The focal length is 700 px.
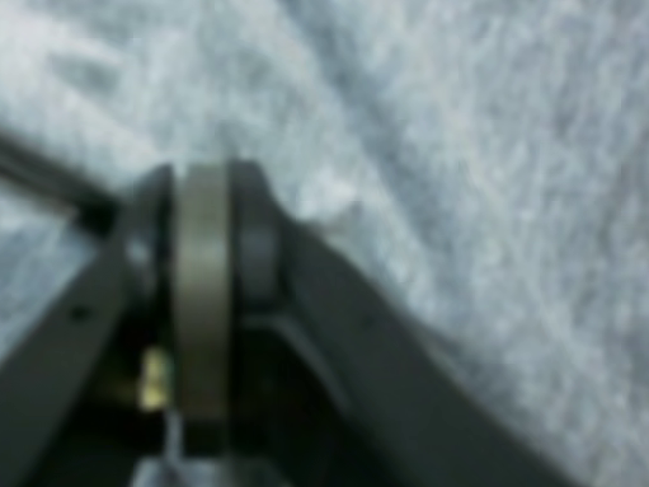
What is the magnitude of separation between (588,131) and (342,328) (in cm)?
8.2

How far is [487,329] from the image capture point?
0.440 ft

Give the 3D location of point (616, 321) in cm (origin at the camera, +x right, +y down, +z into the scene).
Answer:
(5.2, 1.4, 13.7)

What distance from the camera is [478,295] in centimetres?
13.6

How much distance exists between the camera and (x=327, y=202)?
13.2 cm

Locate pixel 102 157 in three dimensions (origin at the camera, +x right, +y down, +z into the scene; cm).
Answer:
(-4.5, -1.7, 13.5)

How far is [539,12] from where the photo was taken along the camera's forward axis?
0.463ft

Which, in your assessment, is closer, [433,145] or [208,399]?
[208,399]

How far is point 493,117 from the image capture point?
142 mm

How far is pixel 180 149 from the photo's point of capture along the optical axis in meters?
0.138

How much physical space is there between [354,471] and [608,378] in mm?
82

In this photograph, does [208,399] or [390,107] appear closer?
[208,399]

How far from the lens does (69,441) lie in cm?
6.6

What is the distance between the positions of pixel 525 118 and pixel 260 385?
80 millimetres

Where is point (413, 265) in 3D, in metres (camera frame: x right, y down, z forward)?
(0.016, 0.004, 0.134)

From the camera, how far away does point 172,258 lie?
9.3 centimetres

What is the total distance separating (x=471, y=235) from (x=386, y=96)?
0.032m

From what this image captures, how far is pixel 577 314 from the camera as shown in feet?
0.453

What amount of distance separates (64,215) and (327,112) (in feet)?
0.201

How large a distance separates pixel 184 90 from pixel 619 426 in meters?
0.103
